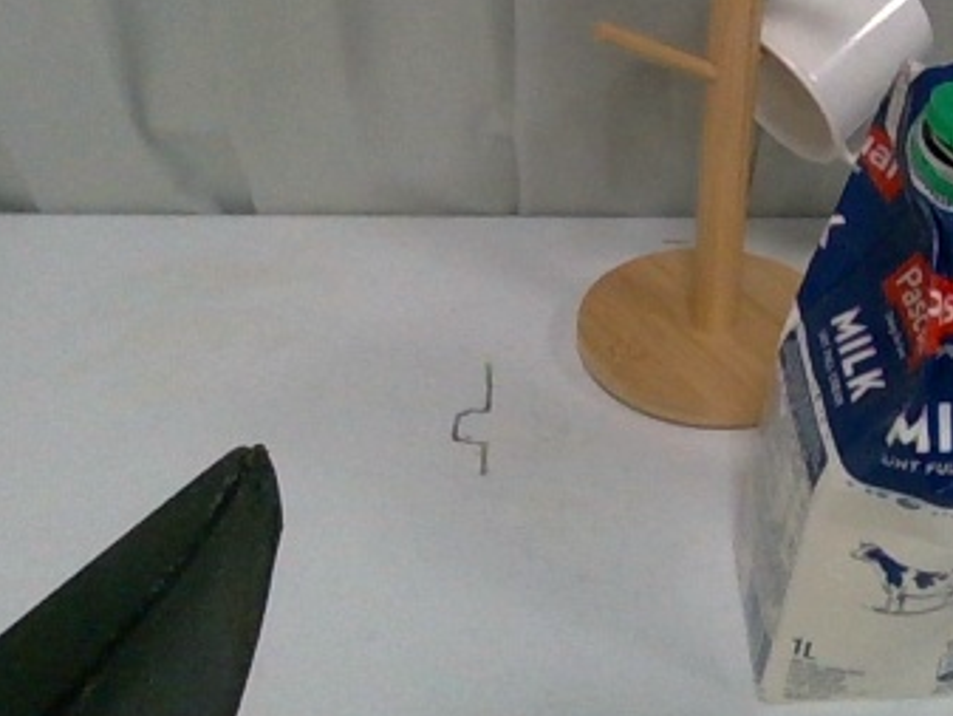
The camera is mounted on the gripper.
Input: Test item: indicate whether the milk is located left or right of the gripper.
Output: Right.
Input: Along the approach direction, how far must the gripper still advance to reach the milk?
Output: 147 millimetres.
